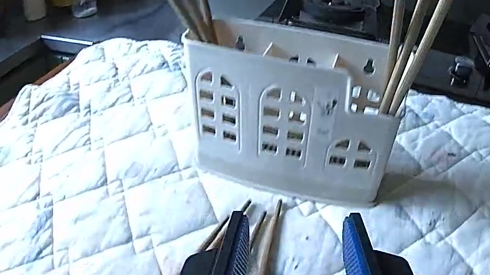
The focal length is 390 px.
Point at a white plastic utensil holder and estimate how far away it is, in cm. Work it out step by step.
Position in the image: (287, 116)
Opposite edges: (191, 94), (397, 130)
Apparent span = sqrt((397 - 191)^2 + (130 - 94)^2) = 209 px
Physical span: about 18.2 cm
Distance from the camera = focal length * physical span / apparent span = 390 * 18.2 / 209 = 34.0 cm
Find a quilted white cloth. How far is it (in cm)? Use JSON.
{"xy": [83, 203], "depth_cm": 33.1}
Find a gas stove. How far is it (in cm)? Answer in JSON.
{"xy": [481, 62], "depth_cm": 73.7}
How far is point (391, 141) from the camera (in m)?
0.321
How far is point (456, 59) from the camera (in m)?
0.663
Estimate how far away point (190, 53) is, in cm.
31.2
